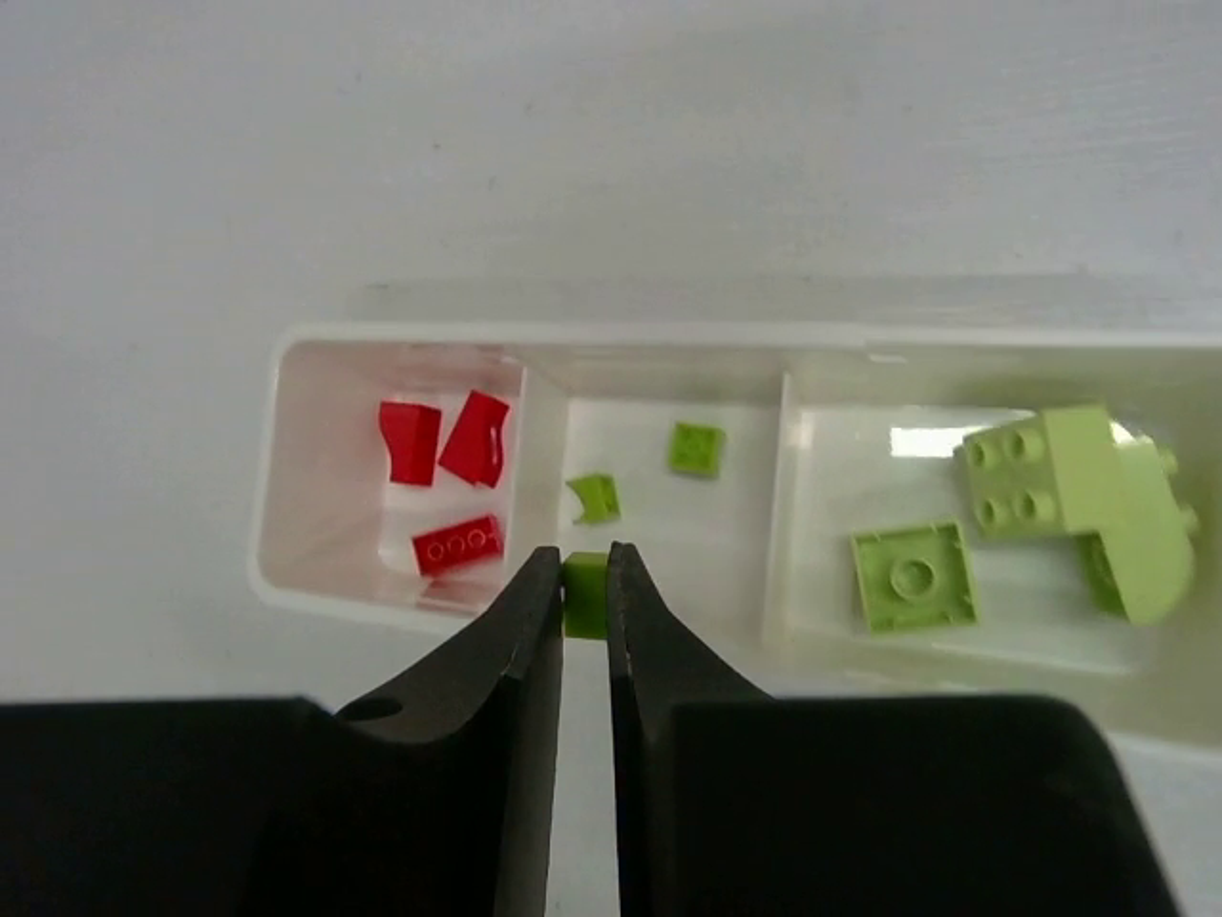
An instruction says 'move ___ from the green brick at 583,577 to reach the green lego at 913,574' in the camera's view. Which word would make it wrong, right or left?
left
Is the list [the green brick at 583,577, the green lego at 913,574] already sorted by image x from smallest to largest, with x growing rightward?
yes
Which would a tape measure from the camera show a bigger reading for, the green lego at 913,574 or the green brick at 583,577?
the green lego
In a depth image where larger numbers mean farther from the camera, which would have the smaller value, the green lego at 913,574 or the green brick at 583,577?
the green brick
